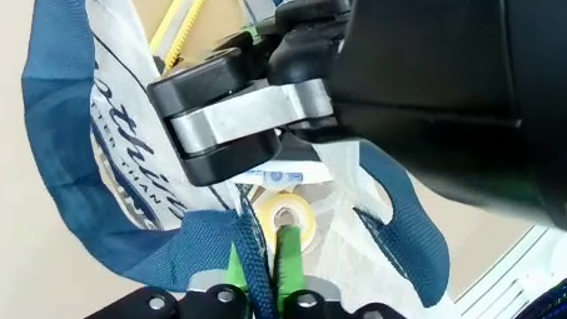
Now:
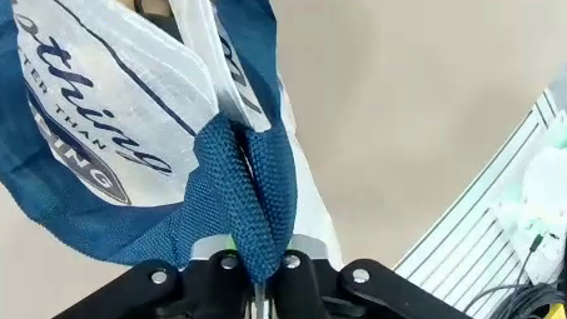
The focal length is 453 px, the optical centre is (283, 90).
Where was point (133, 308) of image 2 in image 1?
on the gripper
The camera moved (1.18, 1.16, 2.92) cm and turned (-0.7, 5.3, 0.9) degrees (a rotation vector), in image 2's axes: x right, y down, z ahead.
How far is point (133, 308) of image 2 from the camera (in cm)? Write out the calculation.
Same point in image 1: it moves with the camera, so can't triangulate
Estimated depth ≈ 9.0 cm
